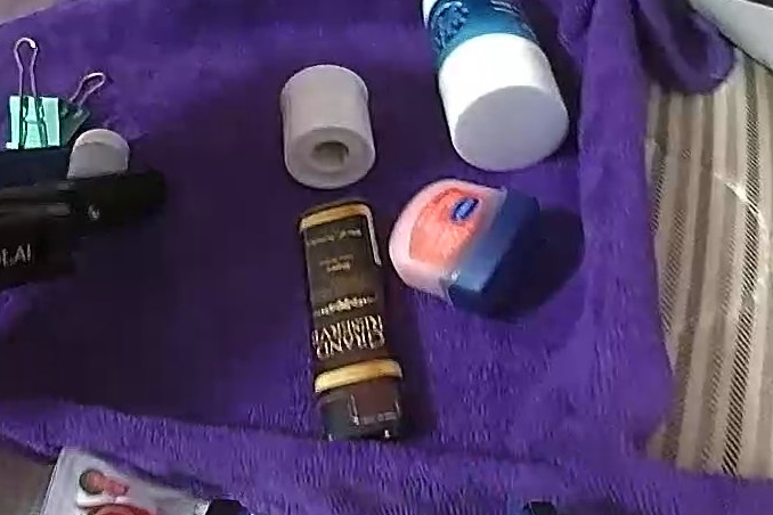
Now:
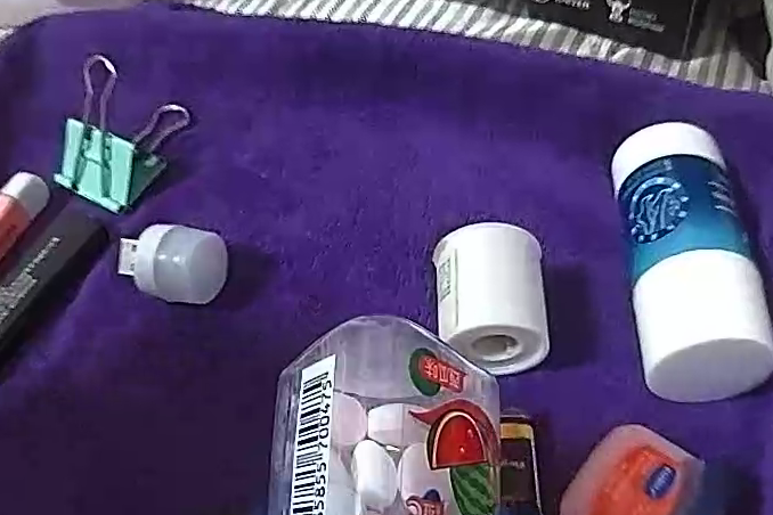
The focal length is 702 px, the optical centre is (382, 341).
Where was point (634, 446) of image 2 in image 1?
[442, 191]
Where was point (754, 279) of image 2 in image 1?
[536, 53]
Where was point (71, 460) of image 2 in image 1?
[28, 333]
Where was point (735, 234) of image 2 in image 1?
[516, 25]
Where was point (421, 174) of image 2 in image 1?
[283, 69]
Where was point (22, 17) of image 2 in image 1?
out of view
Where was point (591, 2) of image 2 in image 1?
out of view
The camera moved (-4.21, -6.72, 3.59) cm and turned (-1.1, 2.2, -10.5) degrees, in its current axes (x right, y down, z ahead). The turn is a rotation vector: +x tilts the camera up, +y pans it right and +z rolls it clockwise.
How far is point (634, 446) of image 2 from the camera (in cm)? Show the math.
Match in image 1: (442, 191)
Lens distortion: too large to triangulate
Estimated depth ~ 15.7 cm
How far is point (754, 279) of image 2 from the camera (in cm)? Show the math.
Match in image 1: (536, 53)
Lens distortion: too large to triangulate
Estimated depth ~ 16.1 cm
